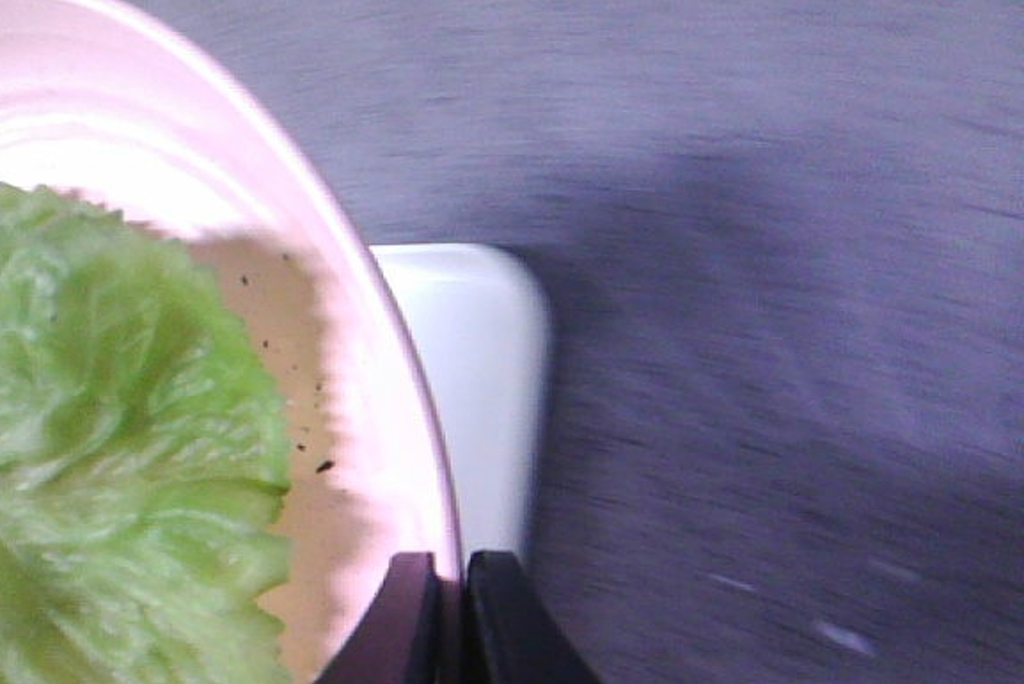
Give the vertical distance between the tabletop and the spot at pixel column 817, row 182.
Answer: 0.0in
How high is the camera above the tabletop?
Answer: 10.5in
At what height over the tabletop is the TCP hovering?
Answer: 6.3in
